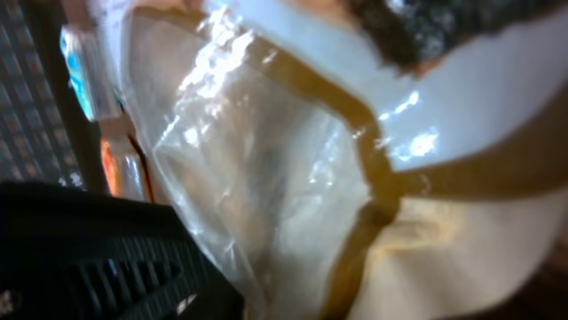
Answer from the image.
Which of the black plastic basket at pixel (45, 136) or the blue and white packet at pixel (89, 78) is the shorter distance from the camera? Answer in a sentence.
When the black plastic basket at pixel (45, 136) and the blue and white packet at pixel (89, 78) are compared by distance to the camera, the closer is the blue and white packet.
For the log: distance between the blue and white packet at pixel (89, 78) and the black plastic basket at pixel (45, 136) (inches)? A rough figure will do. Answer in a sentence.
The distance from the blue and white packet at pixel (89, 78) to the black plastic basket at pixel (45, 136) is 10 inches.
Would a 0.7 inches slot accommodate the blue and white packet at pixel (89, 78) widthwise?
nope
